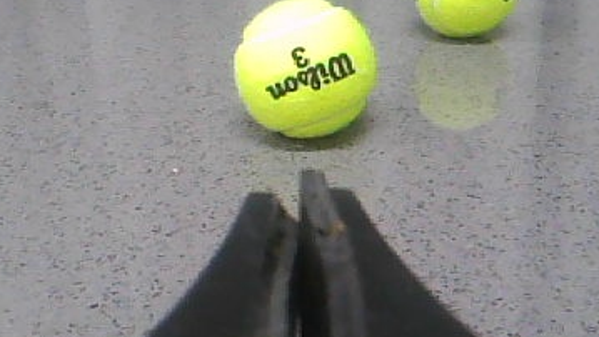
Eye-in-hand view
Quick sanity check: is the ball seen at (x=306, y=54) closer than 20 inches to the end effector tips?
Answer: yes
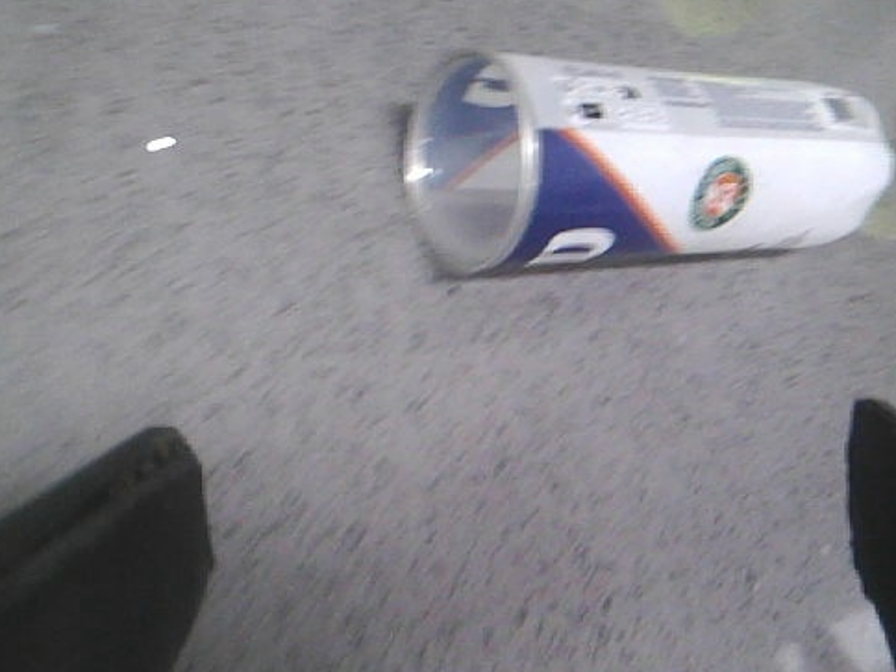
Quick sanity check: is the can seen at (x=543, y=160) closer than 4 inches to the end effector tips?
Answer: no
